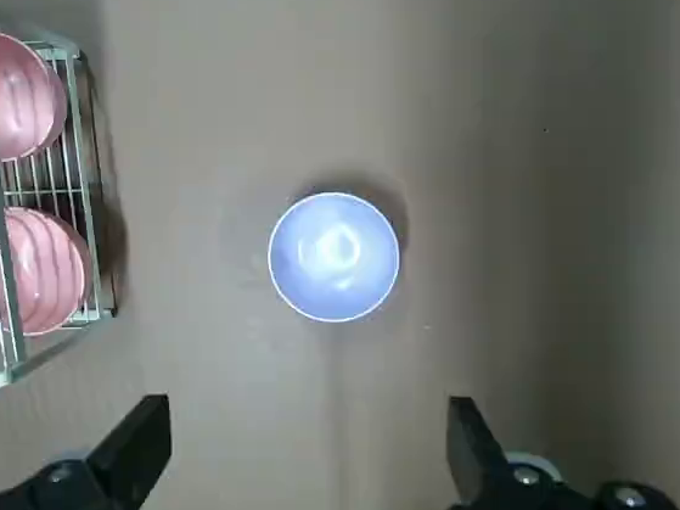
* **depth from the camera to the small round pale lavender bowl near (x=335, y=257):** 514 mm
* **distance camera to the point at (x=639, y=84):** 492 mm
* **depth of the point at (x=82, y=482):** 94 mm
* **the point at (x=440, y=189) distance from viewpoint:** 514 mm
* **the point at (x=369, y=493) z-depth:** 577 mm
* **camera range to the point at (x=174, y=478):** 581 mm
